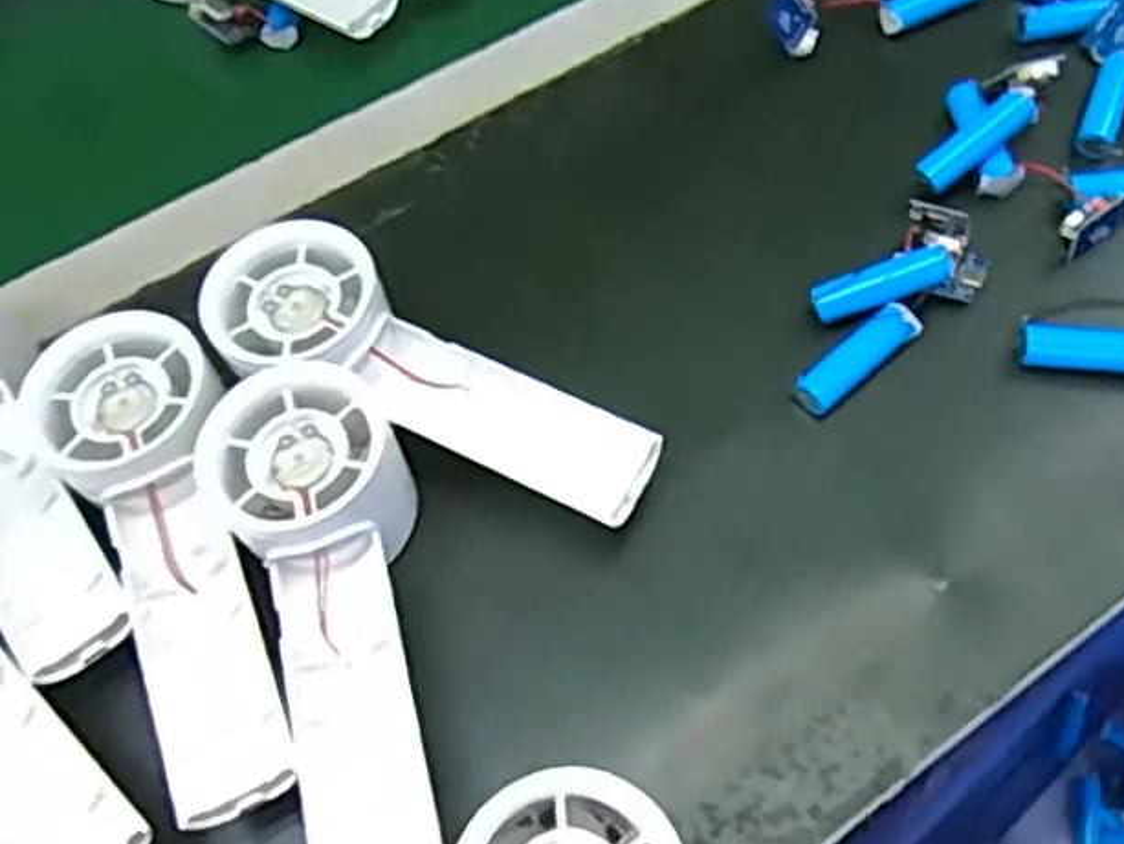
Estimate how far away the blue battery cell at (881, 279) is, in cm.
41.0
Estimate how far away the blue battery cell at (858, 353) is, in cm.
40.1
